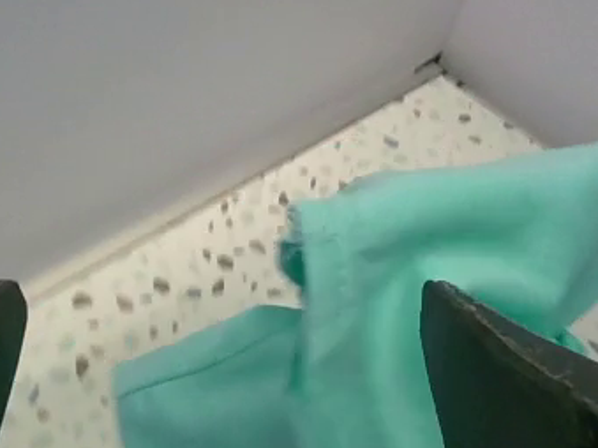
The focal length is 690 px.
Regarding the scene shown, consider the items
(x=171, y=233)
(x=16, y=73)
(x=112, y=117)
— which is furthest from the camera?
(x=171, y=233)

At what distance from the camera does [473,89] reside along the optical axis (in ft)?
3.33

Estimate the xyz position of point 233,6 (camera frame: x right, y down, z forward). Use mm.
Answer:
(-60, -198, 612)

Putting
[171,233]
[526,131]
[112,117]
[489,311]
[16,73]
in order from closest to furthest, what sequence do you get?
[489,311]
[16,73]
[112,117]
[171,233]
[526,131]

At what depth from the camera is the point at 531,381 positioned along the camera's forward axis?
9.4cm

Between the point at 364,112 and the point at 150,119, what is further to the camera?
the point at 364,112

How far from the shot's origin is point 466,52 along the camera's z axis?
1.00 metres

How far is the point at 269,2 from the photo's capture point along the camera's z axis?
645 mm

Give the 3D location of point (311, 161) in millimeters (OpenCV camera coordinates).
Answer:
(13, -75, 821)

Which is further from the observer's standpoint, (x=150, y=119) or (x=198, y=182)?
(x=198, y=182)

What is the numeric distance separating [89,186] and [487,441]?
57.2cm

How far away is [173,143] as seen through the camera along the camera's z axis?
68.6 centimetres

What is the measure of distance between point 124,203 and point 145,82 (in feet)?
0.49

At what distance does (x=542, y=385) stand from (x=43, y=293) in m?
0.62

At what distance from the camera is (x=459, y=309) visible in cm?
12.6

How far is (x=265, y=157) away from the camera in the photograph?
80.5 centimetres

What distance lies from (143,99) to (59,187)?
0.11 metres

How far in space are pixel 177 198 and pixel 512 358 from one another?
660 millimetres

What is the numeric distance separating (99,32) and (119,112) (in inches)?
3.57

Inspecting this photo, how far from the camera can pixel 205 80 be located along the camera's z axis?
0.66 meters

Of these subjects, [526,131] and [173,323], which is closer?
[173,323]

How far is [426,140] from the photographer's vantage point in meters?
0.88

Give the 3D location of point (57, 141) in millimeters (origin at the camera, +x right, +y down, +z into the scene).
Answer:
(-204, -69, 566)
